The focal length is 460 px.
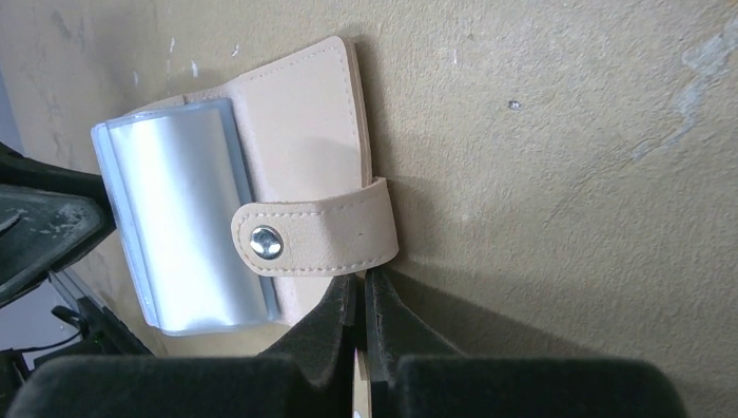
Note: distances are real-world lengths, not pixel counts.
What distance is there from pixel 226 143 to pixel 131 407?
157 mm

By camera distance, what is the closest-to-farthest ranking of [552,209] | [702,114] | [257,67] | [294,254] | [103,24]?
1. [702,114]
2. [552,209]
3. [294,254]
4. [257,67]
5. [103,24]

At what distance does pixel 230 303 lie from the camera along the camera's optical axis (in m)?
0.188

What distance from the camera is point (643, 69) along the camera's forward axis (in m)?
0.085

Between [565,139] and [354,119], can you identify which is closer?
[565,139]

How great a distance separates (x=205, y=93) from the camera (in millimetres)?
190

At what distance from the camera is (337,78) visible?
135mm

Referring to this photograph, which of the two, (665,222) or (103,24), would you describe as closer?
(665,222)

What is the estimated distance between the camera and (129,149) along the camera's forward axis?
18.0cm

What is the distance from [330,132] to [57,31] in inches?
11.97

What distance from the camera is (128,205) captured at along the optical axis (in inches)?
7.55

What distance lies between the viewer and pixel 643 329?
9.6cm

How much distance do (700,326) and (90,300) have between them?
549 mm

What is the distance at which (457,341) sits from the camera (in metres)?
0.134

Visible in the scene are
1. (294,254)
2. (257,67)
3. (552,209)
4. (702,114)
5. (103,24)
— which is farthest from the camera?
(103,24)

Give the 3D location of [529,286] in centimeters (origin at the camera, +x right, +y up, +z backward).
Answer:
(4.0, -1.9, -11.3)

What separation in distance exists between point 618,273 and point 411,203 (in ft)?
0.186

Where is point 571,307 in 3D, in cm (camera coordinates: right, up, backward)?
(4.7, -2.3, -10.6)

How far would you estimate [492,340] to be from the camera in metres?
0.124

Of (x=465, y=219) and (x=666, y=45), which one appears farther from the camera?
(x=465, y=219)

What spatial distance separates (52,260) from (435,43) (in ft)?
0.611

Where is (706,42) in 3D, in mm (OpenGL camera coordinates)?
(57, 28, -78)

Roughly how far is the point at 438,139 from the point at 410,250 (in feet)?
0.117
